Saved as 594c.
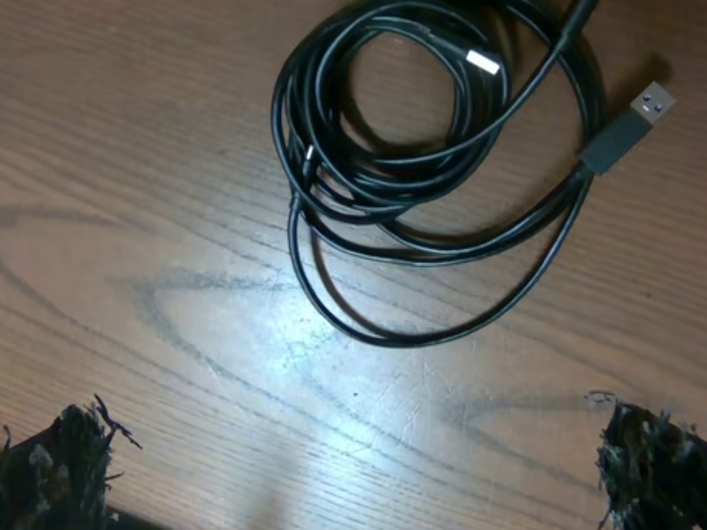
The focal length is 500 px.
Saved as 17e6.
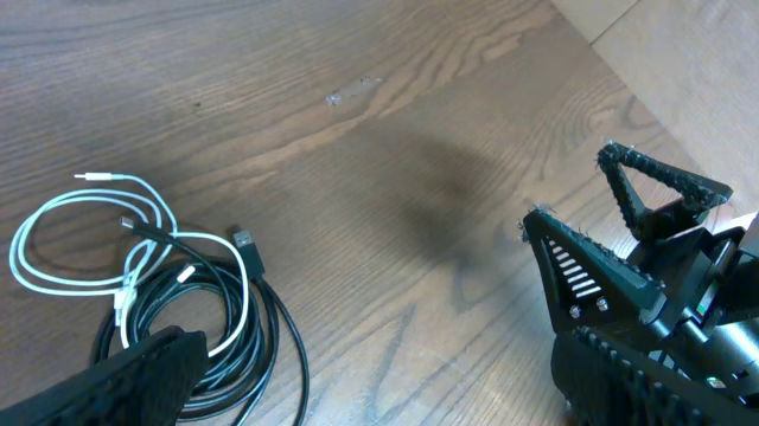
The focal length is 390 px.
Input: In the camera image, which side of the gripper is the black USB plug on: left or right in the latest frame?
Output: Left
